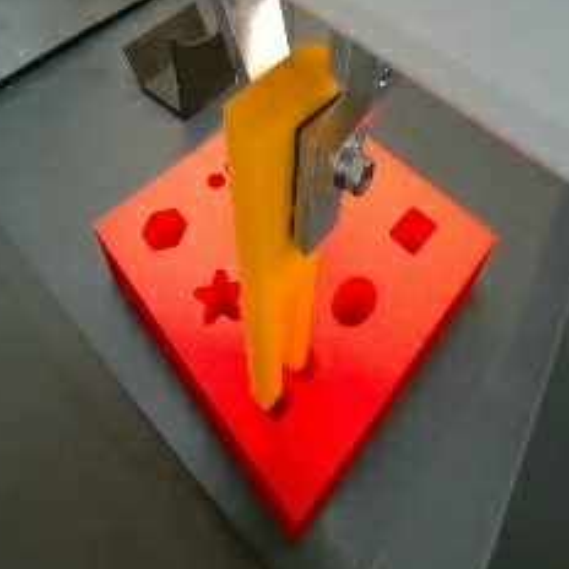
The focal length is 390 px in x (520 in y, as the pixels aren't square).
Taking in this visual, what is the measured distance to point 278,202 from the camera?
13.1cm

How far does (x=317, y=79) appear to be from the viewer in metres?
0.12

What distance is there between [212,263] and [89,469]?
130mm

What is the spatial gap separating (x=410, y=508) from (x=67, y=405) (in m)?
0.23

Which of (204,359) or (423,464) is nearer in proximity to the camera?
(204,359)

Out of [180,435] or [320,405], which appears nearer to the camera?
[320,405]

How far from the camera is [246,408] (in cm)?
23.3

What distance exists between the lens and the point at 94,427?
0.23 m

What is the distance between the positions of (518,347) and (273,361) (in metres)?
0.24

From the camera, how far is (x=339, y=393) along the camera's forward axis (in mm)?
240

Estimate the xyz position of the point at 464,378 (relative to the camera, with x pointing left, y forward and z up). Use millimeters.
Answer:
(-140, 302, -55)

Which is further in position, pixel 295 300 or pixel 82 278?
pixel 82 278

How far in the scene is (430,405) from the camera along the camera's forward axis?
0.29 metres

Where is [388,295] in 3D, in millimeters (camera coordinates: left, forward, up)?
(-74, 276, -6)

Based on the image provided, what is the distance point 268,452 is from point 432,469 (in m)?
0.12

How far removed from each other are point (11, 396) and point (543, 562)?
304 mm

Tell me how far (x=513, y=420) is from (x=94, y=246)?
37.1 cm

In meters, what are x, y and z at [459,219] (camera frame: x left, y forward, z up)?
(-0.141, 0.314, 0.039)

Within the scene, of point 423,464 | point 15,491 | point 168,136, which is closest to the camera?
point 15,491

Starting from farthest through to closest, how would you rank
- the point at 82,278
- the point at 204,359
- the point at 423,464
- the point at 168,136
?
the point at 168,136, the point at 82,278, the point at 423,464, the point at 204,359

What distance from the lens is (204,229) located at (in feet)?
0.99

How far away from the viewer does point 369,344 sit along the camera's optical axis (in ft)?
0.84

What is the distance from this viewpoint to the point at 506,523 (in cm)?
25.1
